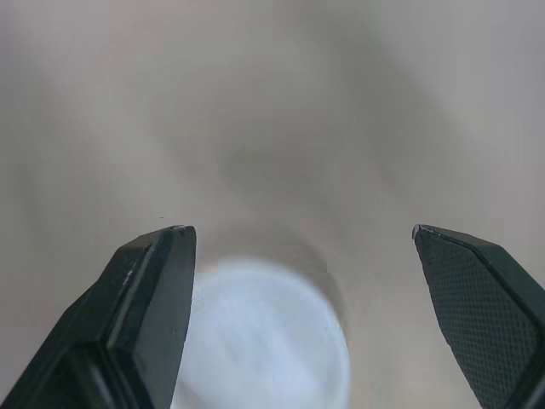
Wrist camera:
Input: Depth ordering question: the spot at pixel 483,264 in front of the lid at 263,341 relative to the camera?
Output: Yes.
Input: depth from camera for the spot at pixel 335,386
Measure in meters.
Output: About 0.129 m.
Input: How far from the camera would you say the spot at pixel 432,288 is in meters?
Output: About 0.091 m.
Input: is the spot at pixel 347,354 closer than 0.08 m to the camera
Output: No.
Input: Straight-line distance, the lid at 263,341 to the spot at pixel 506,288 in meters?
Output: About 0.093 m.
